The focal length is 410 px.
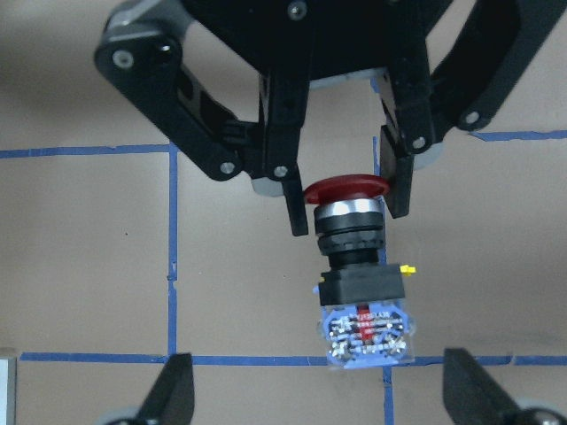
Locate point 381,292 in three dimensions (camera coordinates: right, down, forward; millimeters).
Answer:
(34, 28, 146)

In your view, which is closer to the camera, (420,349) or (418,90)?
(418,90)

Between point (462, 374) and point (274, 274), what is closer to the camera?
point (462, 374)

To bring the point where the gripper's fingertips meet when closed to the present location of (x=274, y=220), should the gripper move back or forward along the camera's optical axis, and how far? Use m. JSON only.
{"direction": "forward", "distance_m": 0.311}

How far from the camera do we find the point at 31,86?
0.513 m

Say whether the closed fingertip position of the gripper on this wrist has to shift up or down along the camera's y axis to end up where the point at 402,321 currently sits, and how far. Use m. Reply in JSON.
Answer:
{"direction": "up", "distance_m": 0.020}

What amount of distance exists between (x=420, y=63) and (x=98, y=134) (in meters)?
0.465

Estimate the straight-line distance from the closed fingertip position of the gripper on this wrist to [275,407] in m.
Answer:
0.332

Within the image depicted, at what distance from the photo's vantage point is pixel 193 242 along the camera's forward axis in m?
0.477

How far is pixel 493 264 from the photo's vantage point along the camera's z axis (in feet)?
1.465

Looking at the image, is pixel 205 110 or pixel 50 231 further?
pixel 50 231

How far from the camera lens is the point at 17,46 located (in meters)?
0.519

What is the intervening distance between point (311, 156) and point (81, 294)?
314mm

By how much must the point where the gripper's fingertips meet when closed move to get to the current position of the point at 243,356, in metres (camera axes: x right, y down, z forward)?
(-0.059, 0.103, 0.300)

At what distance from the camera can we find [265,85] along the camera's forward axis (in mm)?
133

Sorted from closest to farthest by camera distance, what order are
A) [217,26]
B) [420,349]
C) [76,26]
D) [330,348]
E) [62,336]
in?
[217,26] < [330,348] < [420,349] < [62,336] < [76,26]

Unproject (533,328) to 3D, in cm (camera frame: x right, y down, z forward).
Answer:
(26.4, 12.4, 43.7)

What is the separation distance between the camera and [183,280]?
1.554ft

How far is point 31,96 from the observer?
51.1 centimetres

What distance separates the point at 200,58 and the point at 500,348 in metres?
0.472

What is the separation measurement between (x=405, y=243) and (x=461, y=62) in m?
0.330

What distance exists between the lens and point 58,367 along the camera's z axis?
18.76 inches

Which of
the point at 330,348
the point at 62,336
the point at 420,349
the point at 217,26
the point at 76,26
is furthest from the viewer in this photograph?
the point at 76,26

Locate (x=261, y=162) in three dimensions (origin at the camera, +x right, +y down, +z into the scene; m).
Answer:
(-0.009, -0.018, 0.150)

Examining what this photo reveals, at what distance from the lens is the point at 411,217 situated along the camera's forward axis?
0.458 m

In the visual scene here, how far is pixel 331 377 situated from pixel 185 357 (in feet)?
1.131
